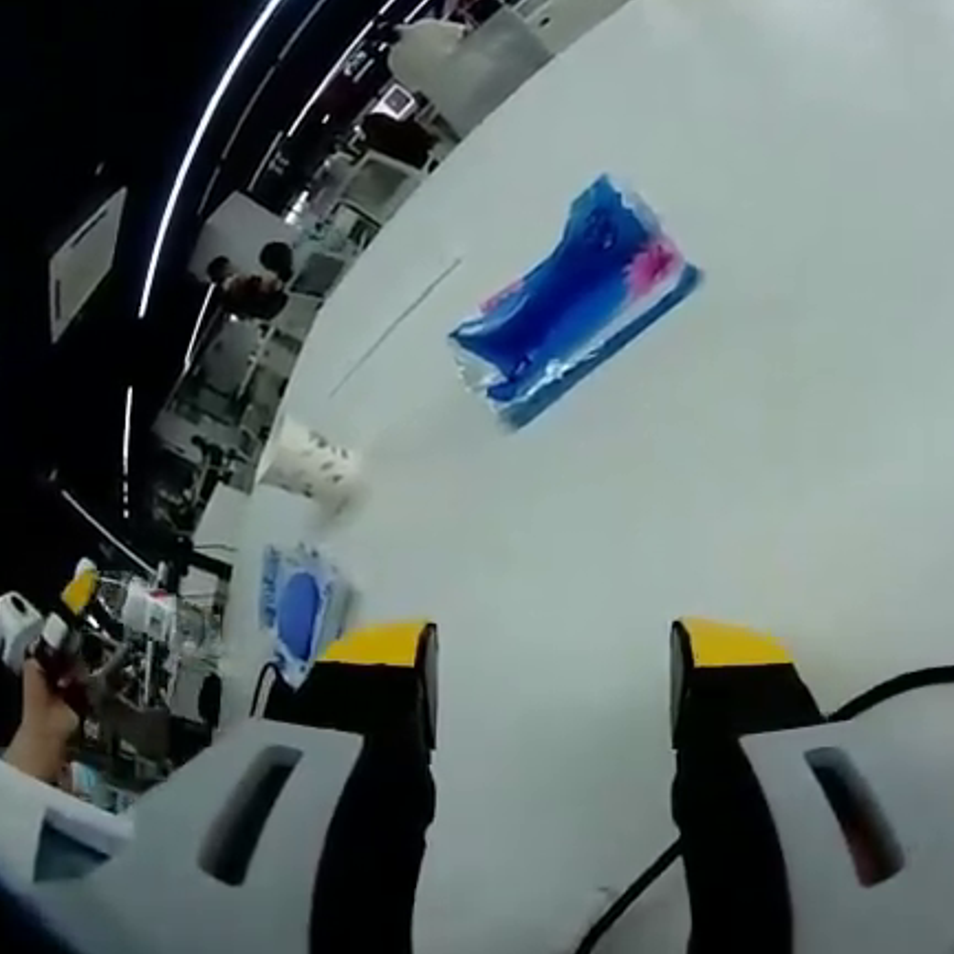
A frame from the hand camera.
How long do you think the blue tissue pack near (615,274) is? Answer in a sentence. The maximum extent of the blue tissue pack near (615,274) is roughly 5.3 inches.
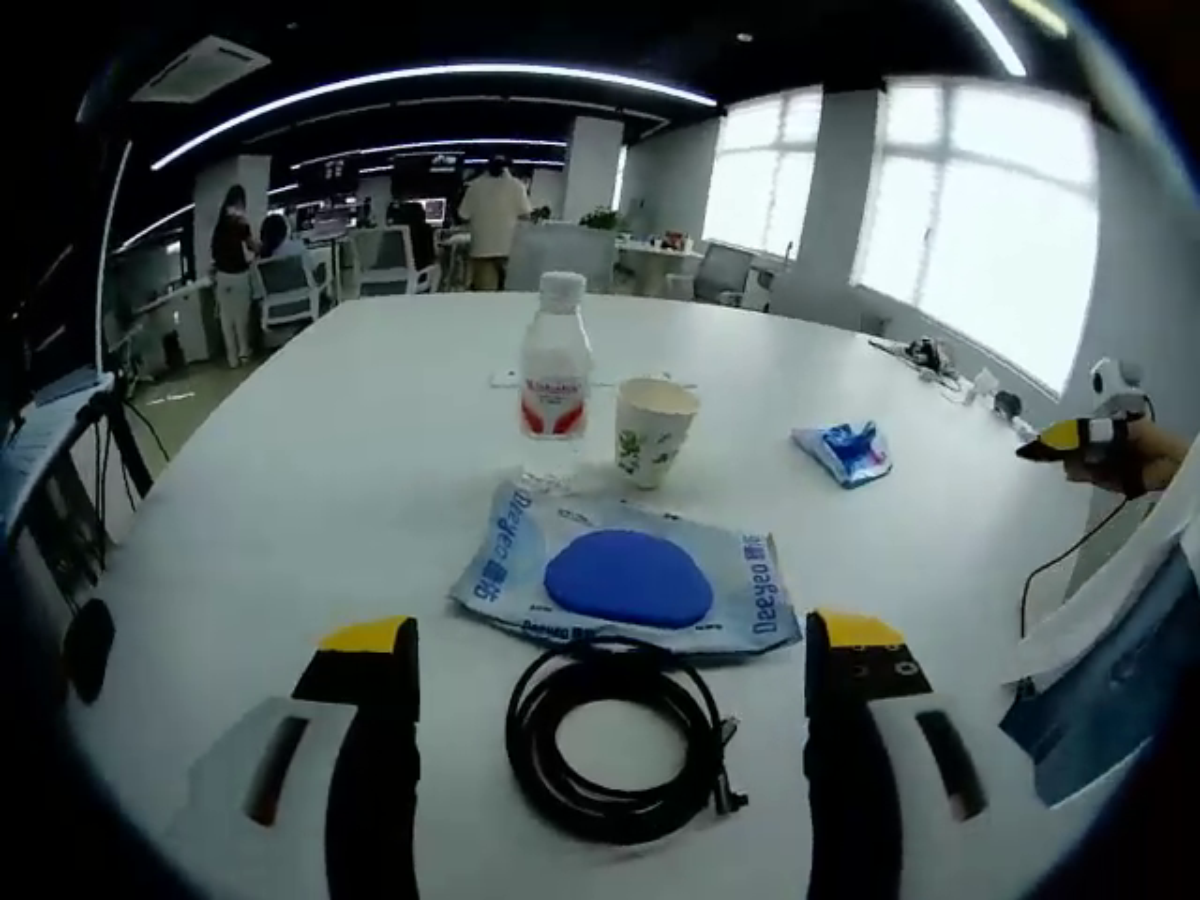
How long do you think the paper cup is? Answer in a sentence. The maximum extent of the paper cup is roughly 3.6 inches.
